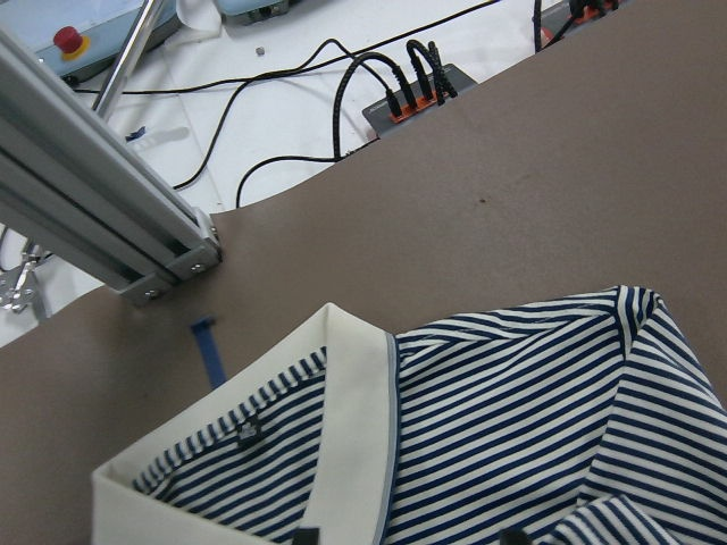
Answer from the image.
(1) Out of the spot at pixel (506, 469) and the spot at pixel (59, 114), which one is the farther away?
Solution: the spot at pixel (506, 469)
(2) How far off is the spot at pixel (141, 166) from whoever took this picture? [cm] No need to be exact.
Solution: 27 centimeters
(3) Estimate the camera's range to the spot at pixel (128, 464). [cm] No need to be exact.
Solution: 28 centimeters
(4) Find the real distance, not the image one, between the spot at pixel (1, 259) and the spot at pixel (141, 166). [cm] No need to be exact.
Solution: 37 centimeters
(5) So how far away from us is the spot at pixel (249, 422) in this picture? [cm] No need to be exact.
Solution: 28 centimeters
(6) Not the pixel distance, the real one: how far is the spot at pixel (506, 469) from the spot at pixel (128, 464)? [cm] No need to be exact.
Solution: 20 centimeters
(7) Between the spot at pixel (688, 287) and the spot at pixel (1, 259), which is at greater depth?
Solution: the spot at pixel (1, 259)
